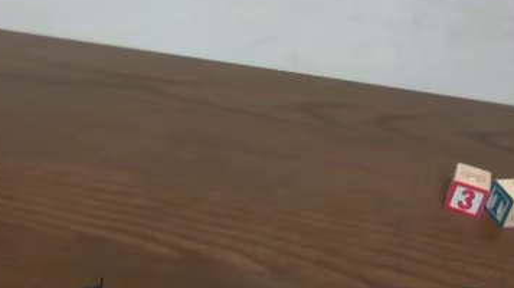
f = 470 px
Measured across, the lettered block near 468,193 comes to 3.1 centimeters.
